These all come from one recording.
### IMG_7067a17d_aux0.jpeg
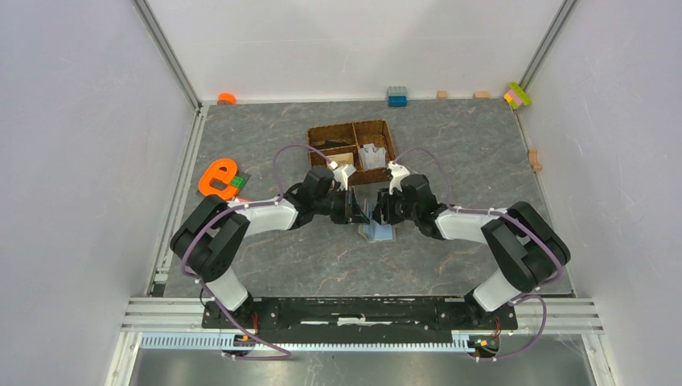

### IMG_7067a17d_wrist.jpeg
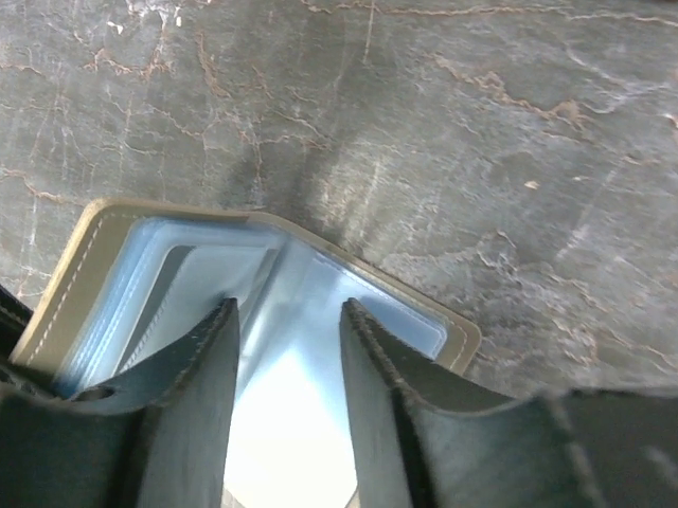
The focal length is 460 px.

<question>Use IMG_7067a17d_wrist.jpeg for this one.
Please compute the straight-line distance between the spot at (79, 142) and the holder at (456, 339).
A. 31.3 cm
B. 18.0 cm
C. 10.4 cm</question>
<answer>B</answer>
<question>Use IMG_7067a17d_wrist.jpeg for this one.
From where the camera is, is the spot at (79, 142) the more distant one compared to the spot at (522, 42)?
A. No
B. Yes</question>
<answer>B</answer>
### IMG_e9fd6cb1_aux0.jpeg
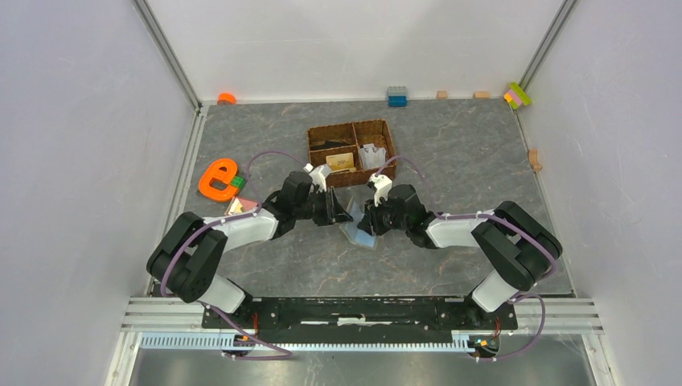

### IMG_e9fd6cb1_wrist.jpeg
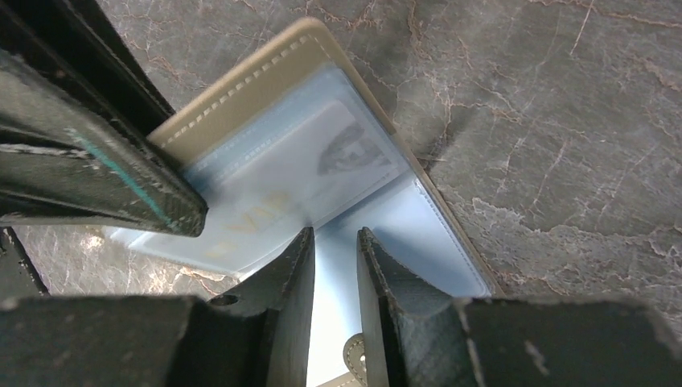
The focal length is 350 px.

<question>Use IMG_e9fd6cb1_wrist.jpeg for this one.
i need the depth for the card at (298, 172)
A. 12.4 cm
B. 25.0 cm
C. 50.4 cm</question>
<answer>A</answer>
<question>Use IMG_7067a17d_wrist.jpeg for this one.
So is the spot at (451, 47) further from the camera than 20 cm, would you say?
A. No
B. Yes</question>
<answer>A</answer>
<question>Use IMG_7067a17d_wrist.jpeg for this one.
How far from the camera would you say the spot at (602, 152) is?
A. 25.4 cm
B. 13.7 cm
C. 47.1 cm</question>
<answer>B</answer>
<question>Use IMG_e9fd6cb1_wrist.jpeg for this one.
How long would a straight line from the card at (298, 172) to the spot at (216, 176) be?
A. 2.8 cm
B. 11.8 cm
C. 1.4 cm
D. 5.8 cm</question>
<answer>A</answer>
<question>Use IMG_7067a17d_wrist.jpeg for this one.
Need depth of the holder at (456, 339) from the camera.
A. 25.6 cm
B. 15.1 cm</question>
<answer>B</answer>
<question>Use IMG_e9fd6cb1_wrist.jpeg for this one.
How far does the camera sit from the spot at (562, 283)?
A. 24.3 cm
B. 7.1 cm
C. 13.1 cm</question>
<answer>C</answer>
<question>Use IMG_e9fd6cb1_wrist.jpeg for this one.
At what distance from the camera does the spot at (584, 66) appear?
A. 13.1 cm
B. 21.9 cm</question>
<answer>A</answer>
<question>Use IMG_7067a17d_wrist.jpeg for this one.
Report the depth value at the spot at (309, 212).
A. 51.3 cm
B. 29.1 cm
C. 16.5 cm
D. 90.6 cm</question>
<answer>C</answer>
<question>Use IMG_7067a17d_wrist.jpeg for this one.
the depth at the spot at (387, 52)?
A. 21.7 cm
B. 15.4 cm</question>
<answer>B</answer>
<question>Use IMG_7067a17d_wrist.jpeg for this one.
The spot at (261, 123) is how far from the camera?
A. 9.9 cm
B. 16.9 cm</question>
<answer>B</answer>
